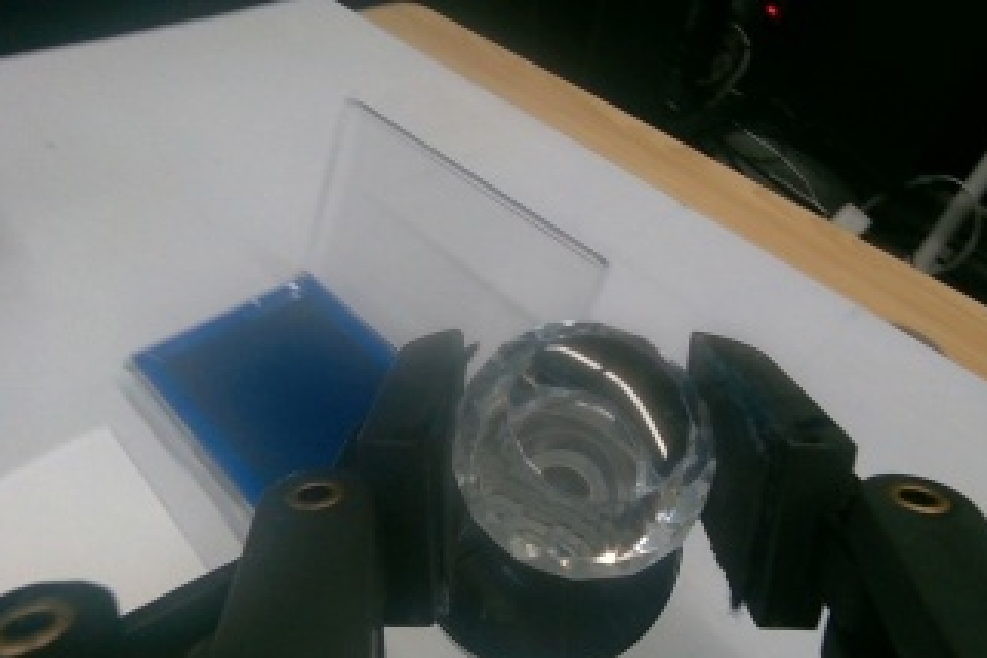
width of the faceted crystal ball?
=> 3.5 cm
